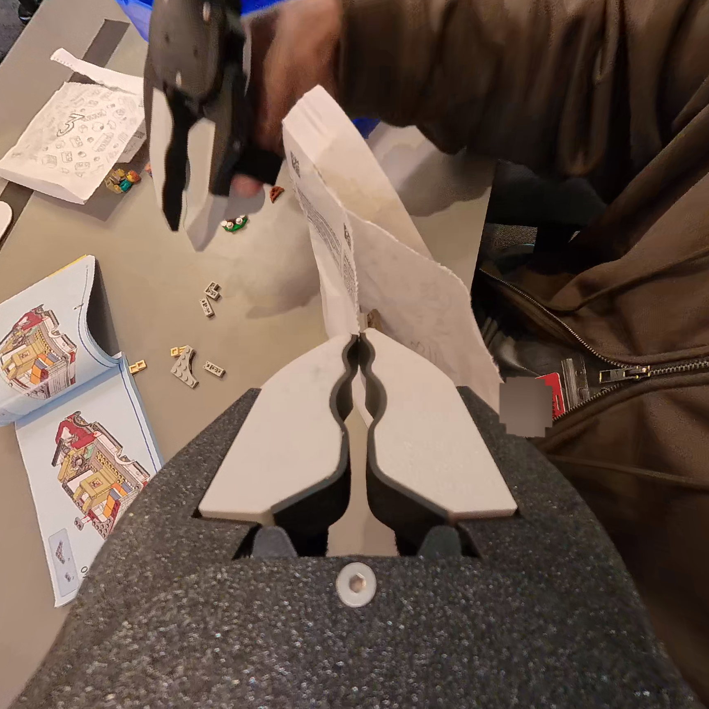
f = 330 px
When the grey table seen at x=263, y=264 and the white paper bag seen at x=391, y=264 are compared by distance to the camera, the closer is the white paper bag.
From the lens, the open instruction booklet seen at x=50, y=370 is about 12.5 inches away.
As the crow flies, the open instruction booklet seen at x=50, y=370 to the surface at x=328, y=626 is 15.5 inches.
The estimated depth of the surface at x=484, y=12 from the camera is 9.4 inches.
The distance from the grey wedge plate seen at x=185, y=366 to the white paper bag seen at x=391, y=264 is 11.1 inches.
Along the camera's viewing axis, the grey wedge plate seen at x=185, y=366 is 13.4 inches out.
Compared with the surface at x=631, y=223, the surface at x=84, y=58 is farther from the lens by 8.3 inches.
